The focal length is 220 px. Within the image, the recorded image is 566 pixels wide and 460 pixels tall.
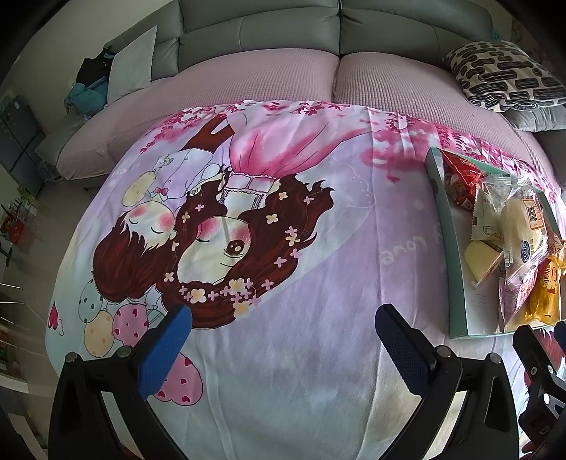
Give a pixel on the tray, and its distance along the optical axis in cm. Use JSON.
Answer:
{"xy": [451, 247], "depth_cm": 16.6}

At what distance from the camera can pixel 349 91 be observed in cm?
38.3

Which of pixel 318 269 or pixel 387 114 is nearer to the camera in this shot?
pixel 318 269

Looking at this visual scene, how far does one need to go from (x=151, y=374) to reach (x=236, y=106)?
1.398 ft

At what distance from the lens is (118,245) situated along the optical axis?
0.768 ft

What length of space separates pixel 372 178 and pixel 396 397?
9.14 inches

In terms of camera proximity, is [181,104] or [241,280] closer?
[241,280]

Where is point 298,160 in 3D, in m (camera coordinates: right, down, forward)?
(0.020, -0.104, 0.260)

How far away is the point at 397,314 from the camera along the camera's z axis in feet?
0.303

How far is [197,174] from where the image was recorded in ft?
0.871

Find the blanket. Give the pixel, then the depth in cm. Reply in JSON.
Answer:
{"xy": [247, 247], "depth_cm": 21.5}

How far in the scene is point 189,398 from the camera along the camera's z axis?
0.149m

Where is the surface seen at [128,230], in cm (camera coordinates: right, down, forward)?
(-20.7, -1.7, 24.1)

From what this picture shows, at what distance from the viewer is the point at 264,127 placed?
0.293 metres

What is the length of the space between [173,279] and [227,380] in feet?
0.387

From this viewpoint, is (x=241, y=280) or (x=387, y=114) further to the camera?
(x=387, y=114)

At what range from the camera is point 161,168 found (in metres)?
0.278

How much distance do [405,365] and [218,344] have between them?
153 mm

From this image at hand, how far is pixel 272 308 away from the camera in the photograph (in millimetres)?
183
